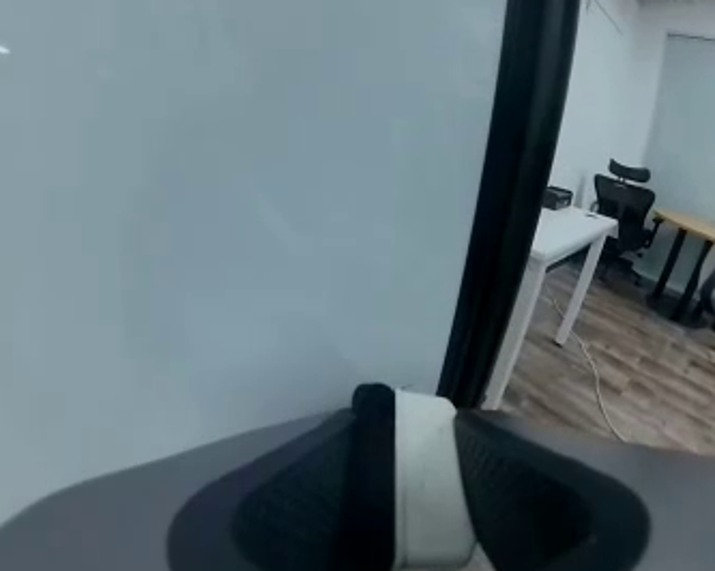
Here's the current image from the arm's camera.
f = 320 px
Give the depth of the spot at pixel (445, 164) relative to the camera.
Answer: 4.2 in
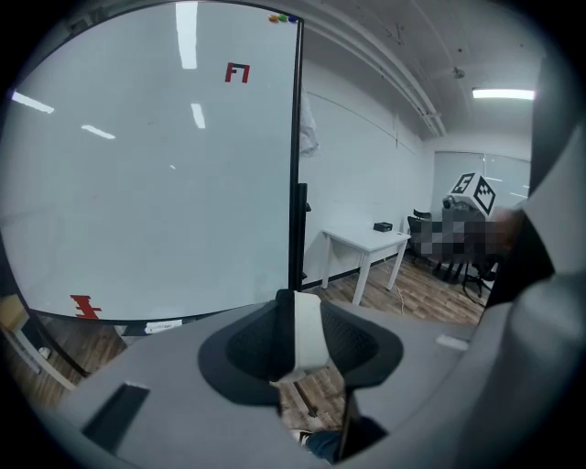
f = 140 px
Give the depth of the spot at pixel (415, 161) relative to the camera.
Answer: 83.3 in
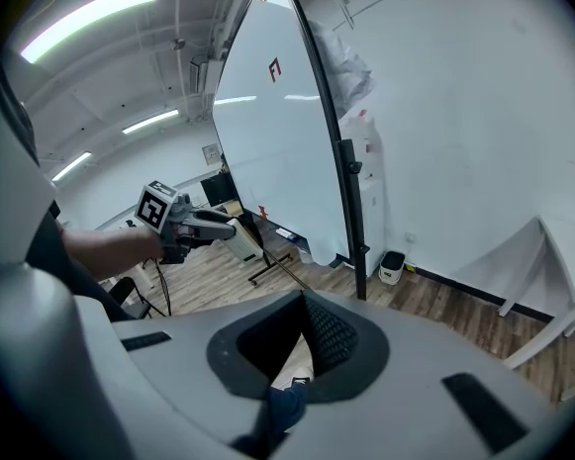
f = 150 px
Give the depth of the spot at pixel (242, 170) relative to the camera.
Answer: 36.0 in
